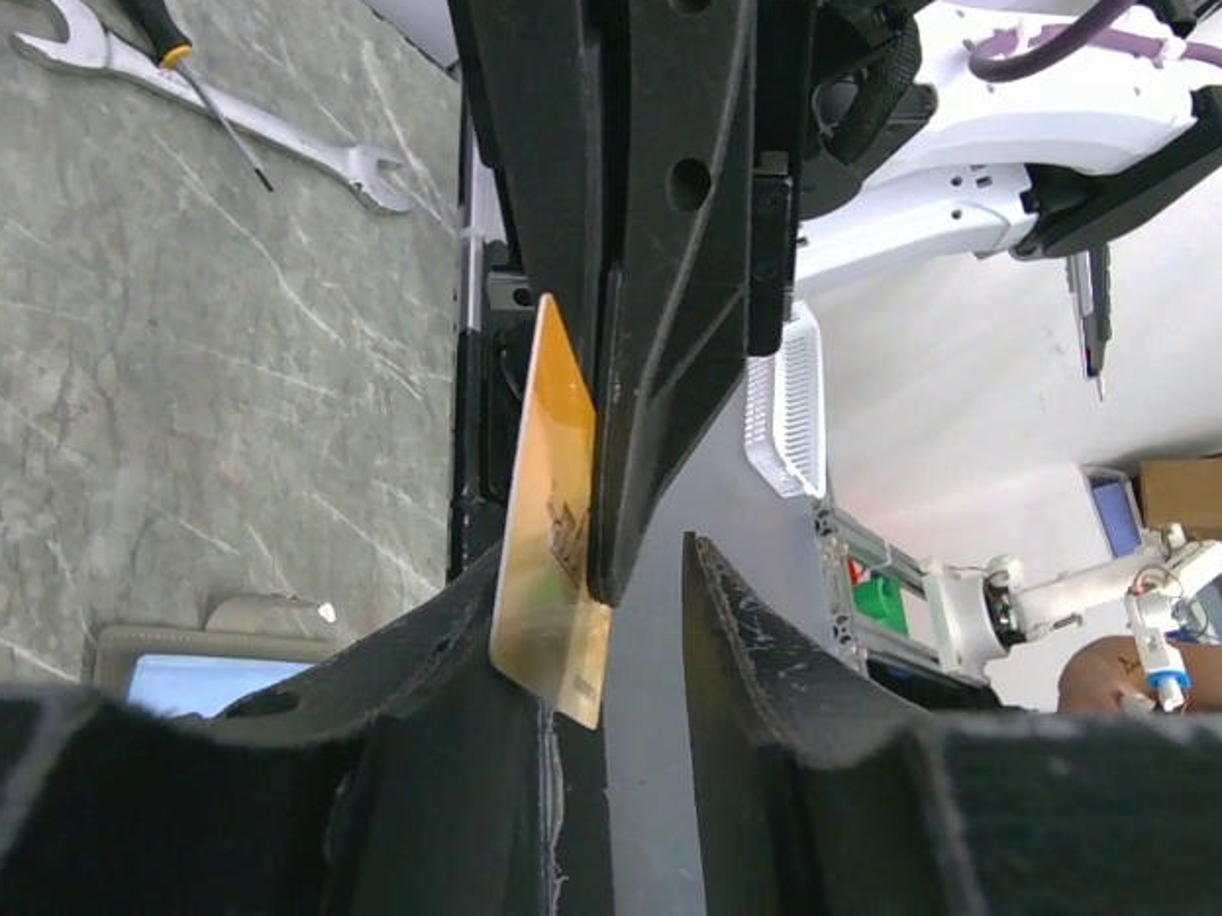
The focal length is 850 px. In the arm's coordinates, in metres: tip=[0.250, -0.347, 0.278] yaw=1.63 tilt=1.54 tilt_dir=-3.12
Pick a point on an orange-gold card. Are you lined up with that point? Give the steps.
Orange-gold card: at (552, 622)
Spot straight below the gripper: (575, 563)
Gap right in the picture ≈ -0.007 m
Gap up in the picture ≈ -0.015 m
Picture right, in the arm's axes = (cos(yaw), sin(yaw)) = (cos(1.63), sin(1.63)) = (-0.059, 0.998)
Picture up, in the arm's axes = (-sin(yaw), cos(yaw)) = (-0.998, -0.059)
Move = gap right · picture right + gap up · picture up = -0.007 · (-0.059, 0.998) + (-0.015) · (-0.998, -0.059) = (0.015, -0.006) m
Goal = tip + move = (0.250, -0.347) + (0.015, -0.006) = (0.265, -0.353) m
Length of the move = √(0.015² + (-0.006)²) = 0.016 m
Lined up (within 0.02 m)? 0.016 < 0.02, so yes
